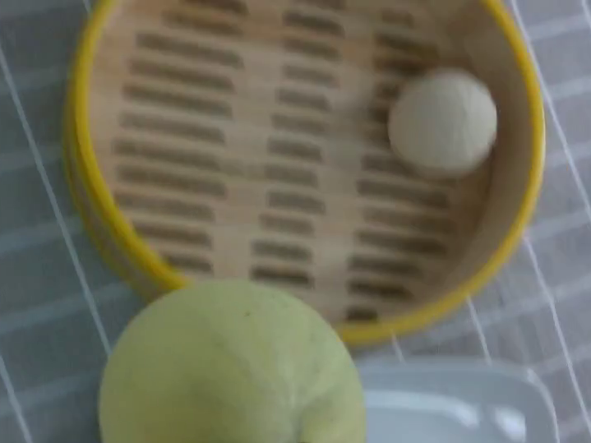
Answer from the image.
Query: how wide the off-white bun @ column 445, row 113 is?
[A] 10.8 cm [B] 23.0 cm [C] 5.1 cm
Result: [C] 5.1 cm
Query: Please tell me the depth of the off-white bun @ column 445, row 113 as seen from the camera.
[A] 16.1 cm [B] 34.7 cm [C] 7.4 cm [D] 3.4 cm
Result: [B] 34.7 cm
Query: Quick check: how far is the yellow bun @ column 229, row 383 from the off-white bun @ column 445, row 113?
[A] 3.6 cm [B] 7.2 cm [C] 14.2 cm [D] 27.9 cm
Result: [D] 27.9 cm
